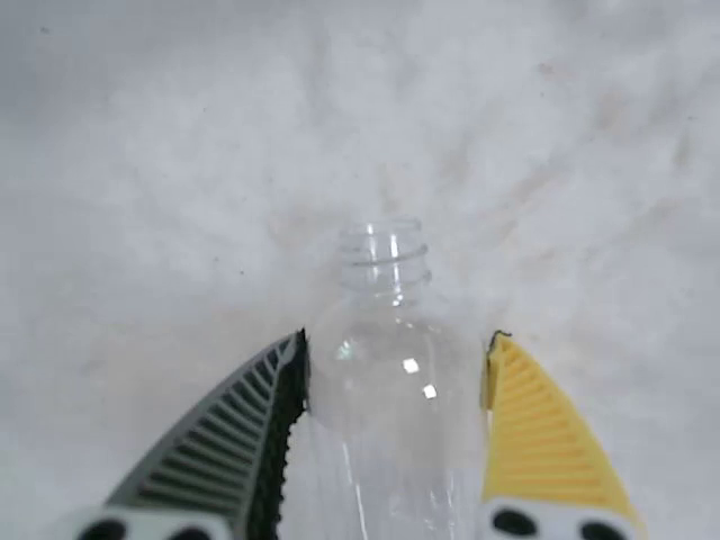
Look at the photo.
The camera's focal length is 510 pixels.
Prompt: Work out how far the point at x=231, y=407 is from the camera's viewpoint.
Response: Roughly 99 millimetres

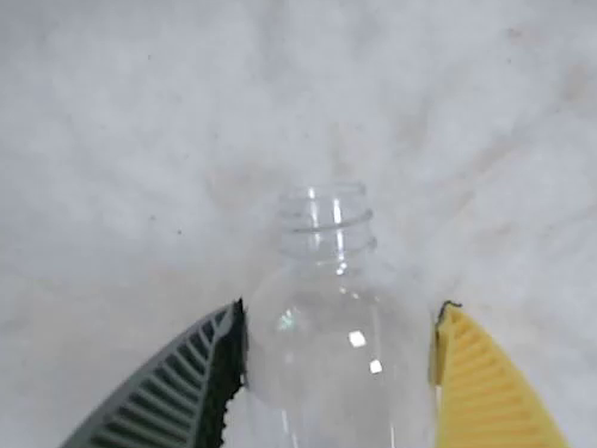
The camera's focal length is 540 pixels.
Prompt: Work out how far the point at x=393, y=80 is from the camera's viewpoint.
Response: Roughly 126 millimetres

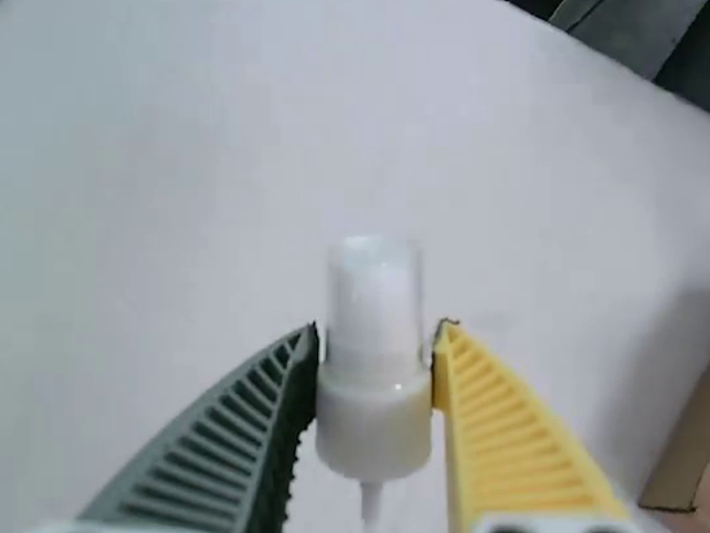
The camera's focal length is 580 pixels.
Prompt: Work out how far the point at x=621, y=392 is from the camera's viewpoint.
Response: Roughly 346 millimetres

